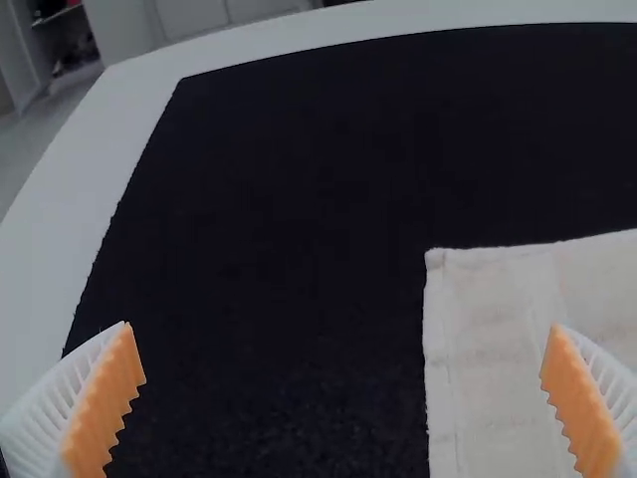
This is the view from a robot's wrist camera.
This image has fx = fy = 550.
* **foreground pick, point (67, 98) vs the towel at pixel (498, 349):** the towel at pixel (498, 349)
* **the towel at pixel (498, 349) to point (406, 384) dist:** 0.06 m
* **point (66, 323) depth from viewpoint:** 0.38 m
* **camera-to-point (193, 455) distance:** 0.27 m
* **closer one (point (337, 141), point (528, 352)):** point (528, 352)
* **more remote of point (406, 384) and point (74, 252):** point (74, 252)
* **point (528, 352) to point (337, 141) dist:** 0.28 m
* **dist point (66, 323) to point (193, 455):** 0.18 m
